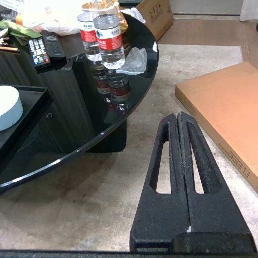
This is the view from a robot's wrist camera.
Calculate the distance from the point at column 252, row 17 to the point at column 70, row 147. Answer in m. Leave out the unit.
1.844
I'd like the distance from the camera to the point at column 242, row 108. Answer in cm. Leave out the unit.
100.2
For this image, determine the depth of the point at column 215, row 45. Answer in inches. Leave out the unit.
60.8
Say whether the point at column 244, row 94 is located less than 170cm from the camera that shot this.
Yes
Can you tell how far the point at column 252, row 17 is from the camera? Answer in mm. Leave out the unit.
1690
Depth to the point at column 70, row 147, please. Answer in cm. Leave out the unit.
49.3
